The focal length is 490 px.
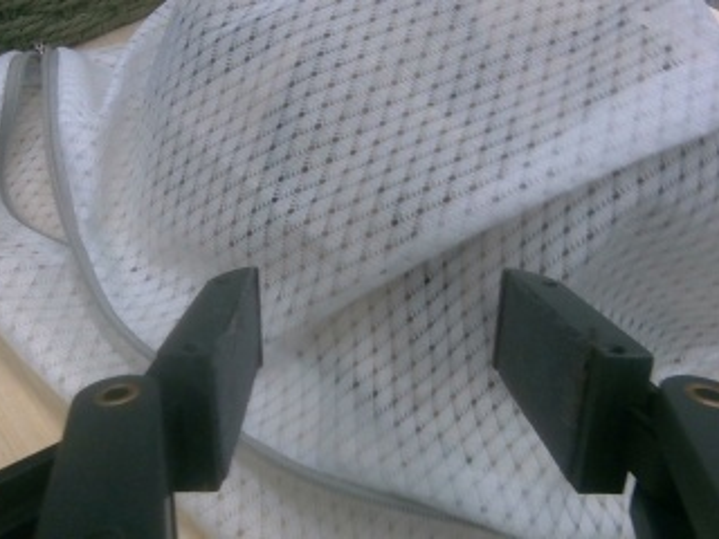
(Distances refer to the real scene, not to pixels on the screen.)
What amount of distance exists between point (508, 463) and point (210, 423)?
77 millimetres

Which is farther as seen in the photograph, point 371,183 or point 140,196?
point 140,196

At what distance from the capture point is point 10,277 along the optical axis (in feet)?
0.545

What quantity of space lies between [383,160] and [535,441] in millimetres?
77

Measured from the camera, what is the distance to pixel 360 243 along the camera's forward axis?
126 millimetres

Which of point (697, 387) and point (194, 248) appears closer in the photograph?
point (697, 387)

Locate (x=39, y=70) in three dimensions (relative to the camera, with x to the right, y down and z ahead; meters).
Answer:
(-0.136, -0.085, 0.199)

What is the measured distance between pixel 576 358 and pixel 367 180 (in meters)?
0.069

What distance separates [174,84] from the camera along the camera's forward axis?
15.2 centimetres

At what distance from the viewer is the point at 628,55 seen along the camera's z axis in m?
0.096

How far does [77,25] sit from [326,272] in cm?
23.3

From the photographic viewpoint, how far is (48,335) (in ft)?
0.522

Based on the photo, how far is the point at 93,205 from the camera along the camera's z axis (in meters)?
0.176

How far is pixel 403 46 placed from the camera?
4.12 inches

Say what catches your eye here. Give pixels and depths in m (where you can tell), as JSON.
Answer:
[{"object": "mesh", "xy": [443, 144]}, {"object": "grey zipper", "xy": [70, 254], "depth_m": 0.176}]

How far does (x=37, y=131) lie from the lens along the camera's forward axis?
19.4 centimetres

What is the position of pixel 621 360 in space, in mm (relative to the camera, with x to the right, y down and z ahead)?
(37, 13, 71)

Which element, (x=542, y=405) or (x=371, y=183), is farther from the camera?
(x=371, y=183)
